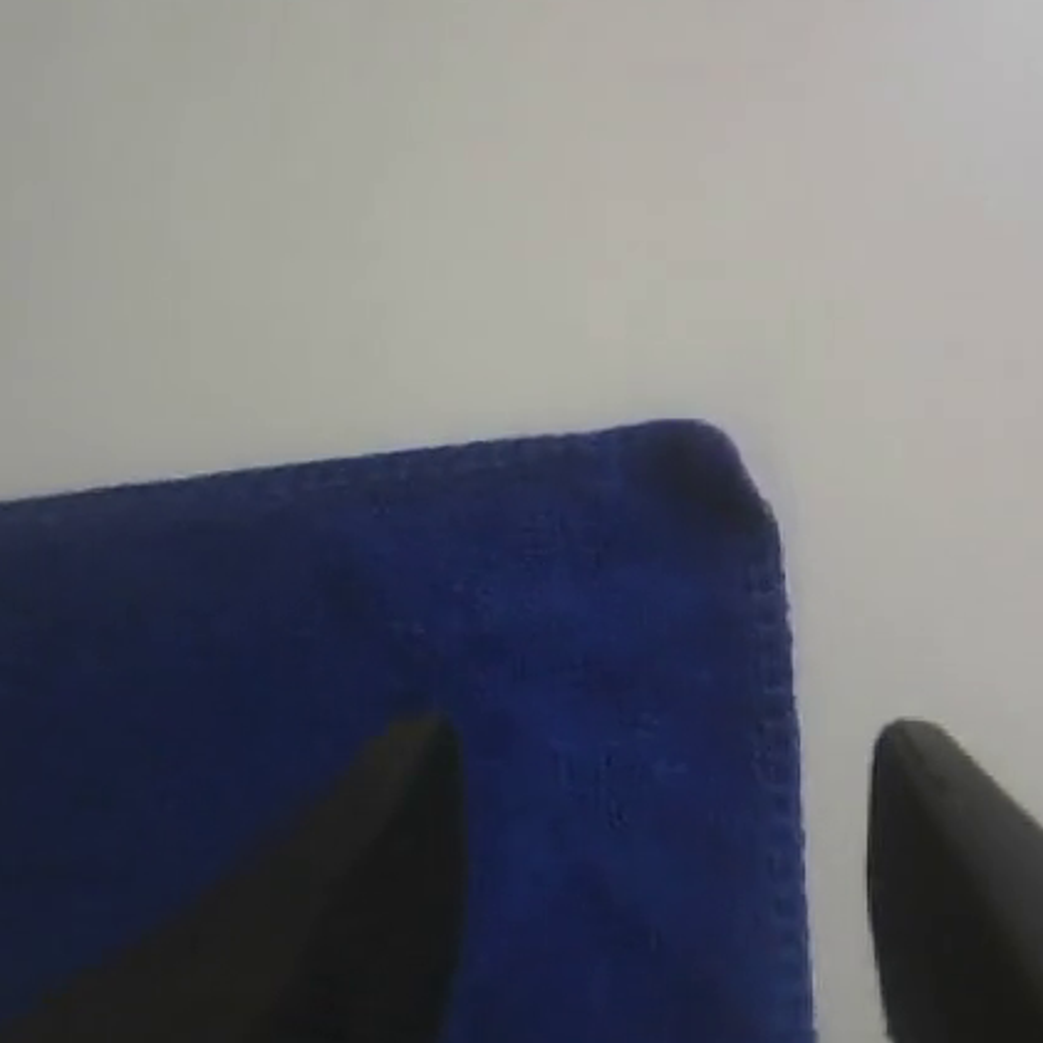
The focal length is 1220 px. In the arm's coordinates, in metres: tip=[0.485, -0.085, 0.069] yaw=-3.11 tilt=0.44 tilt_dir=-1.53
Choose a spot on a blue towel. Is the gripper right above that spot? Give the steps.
Blue towel: at (125, 675)
Where the gripper would land: (653, 733)
Offset right in the image ≈ -0.078 m
Offset up in the image ≈ 0.007 m
Image right, in the arm's axes = (cos(yaw), sin(yaw)) = (cos(-3.11), sin(-3.11)) = (-1.000, -0.032)
Image up, in the arm's axes = (-sin(yaw), cos(yaw)) = (0.032, -1.000)
Move = offset right × image right + offset up × image up = -0.078 × (-1.000, -0.032) + 0.007 × (0.032, -1.000) = (0.078, -0.005) m
New position = tip + move = (0.485, -0.085) + (0.078, -0.005) = (0.563, -0.090) m
Length of the move = √(0.078² + (-0.005)²) = 0.078 m
Lined up (within 0.02 m)? 0.078 ≥ 0.02, so no
